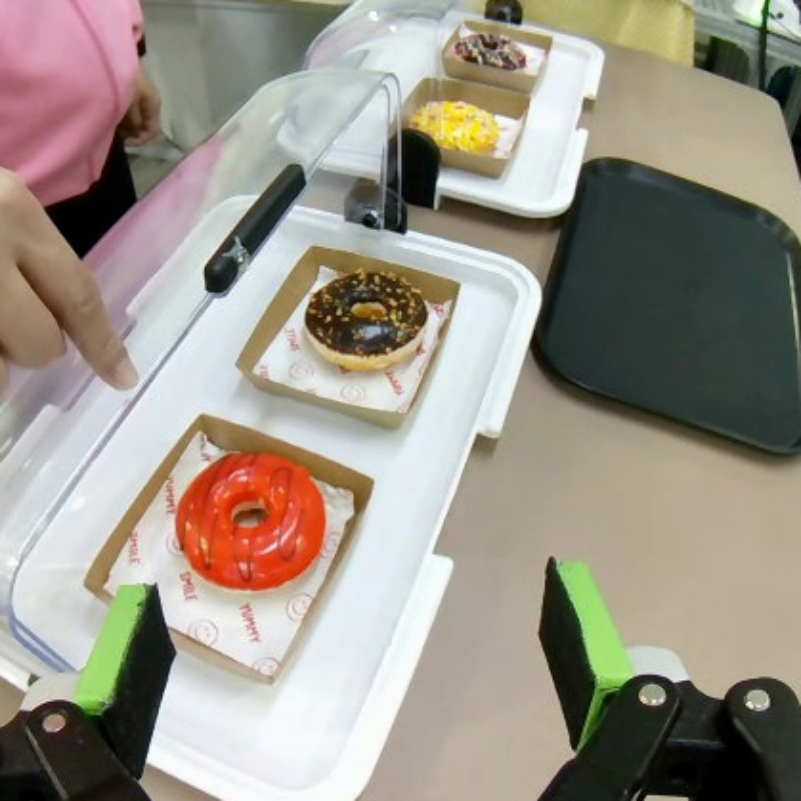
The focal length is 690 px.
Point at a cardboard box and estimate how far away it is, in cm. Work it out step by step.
Pixel: (438, 289)
Endpoints: (266, 308), (439, 359)
Apparent span = √((439 − 266)² + (359 − 308)²) = 180 px
Physical span ≈ 13.8 cm
Distance from the camera = focal length × physical span ÷ apparent span = 690 × 13.8 ÷ 180 = 52.9 cm
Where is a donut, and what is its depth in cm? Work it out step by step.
Pixel: (243, 551)
Endpoints: (176, 521), (324, 521)
Apparent span = 324 − 176 = 148 px
Physical span ≈ 9.0 cm
Distance from the camera = focal length × physical span ÷ apparent span = 690 × 9.0 ÷ 148 = 42.0 cm
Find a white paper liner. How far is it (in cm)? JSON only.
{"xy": [251, 627], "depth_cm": 40.3}
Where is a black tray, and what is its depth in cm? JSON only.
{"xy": [675, 303], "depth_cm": 56.4}
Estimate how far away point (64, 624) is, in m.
0.406
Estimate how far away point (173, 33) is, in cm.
183.8
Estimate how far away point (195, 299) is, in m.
0.311
